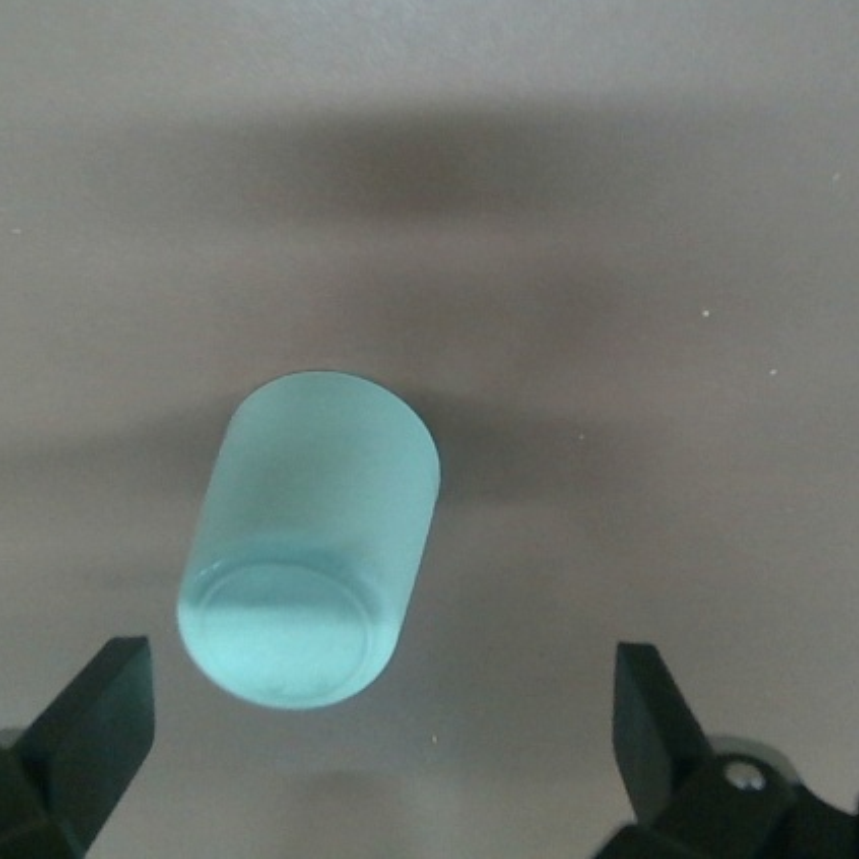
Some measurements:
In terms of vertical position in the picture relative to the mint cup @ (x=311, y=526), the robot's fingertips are further down.
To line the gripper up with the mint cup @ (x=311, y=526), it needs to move 2 centimeters left.
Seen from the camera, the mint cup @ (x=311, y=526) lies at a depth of 20 centimeters.
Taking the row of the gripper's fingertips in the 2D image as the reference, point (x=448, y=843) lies below it.
